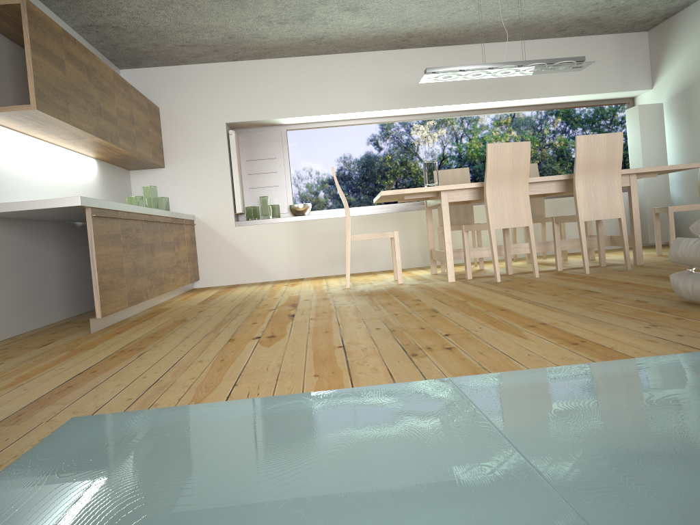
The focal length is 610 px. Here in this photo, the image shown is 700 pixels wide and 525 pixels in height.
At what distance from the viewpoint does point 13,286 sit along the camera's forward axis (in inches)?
152

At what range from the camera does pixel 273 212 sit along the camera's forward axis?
689 cm

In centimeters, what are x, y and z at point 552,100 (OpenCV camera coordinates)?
(236, -168, 706)

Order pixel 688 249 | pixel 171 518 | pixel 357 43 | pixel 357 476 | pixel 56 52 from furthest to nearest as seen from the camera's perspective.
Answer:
pixel 357 43
pixel 56 52
pixel 688 249
pixel 357 476
pixel 171 518

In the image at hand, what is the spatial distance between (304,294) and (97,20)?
2931 mm

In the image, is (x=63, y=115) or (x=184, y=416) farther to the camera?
(x=63, y=115)

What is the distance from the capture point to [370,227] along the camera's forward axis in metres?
6.79

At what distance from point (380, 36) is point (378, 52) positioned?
50cm

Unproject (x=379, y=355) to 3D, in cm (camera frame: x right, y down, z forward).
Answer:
(11, 41, 224)

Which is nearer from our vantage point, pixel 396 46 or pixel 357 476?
pixel 357 476

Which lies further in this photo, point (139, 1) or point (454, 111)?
point (454, 111)

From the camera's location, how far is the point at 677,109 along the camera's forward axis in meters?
6.52

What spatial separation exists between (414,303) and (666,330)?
1638 mm

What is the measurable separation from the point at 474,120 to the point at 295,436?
6.38 meters

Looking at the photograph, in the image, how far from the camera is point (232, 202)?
6.69 m

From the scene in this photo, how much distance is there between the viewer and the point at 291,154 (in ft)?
23.5

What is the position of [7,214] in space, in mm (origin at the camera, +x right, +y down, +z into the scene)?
(-2026, -174, 3589)

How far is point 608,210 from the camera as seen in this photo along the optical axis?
4.50m

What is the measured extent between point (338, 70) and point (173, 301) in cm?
318

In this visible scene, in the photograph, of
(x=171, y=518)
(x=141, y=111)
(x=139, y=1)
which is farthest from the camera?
(x=141, y=111)

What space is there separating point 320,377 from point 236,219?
5116 millimetres

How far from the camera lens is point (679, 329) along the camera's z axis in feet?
7.31

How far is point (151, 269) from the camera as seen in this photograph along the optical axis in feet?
15.7
